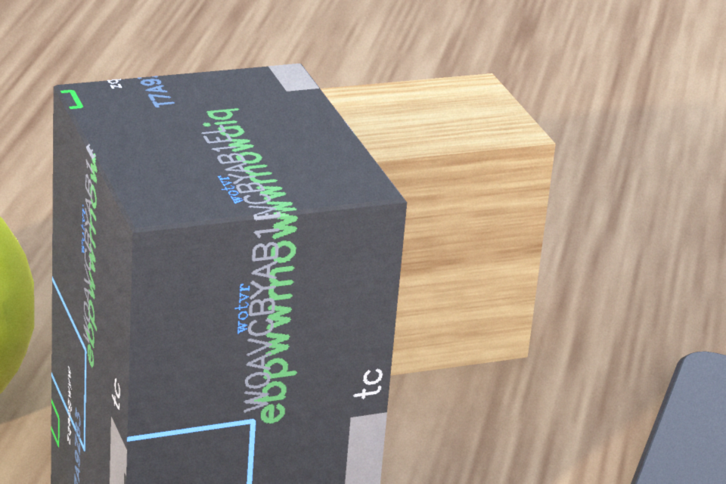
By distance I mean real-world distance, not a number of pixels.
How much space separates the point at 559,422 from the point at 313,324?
16.8 cm

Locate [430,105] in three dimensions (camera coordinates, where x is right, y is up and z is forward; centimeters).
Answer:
(2.1, 4.2, 68.8)

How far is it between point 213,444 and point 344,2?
1.422ft

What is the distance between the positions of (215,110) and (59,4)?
1.250ft

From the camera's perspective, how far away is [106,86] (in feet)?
1.846

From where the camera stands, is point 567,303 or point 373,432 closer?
point 373,432

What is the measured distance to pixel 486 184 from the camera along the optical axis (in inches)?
26.40

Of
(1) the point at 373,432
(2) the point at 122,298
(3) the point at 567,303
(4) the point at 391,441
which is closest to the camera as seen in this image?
(2) the point at 122,298

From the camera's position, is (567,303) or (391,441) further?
(567,303)

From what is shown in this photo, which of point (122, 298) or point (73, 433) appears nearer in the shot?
point (122, 298)

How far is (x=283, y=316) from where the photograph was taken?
20.74 inches

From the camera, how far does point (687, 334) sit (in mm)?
729

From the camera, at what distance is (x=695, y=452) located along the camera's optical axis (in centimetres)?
65.5

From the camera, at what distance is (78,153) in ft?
1.785

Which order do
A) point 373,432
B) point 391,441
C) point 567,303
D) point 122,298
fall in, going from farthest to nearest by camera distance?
point 567,303 > point 391,441 > point 373,432 > point 122,298

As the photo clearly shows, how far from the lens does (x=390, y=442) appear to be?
663 millimetres

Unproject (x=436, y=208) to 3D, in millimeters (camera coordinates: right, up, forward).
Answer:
(22, 10, 669)

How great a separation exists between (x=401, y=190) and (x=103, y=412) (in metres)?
0.146

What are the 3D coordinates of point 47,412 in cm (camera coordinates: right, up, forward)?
(-9.4, -5.1, 66.3)

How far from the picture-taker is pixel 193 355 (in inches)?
20.60

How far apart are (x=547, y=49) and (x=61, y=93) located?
0.393 meters

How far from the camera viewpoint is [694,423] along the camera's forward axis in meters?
0.669
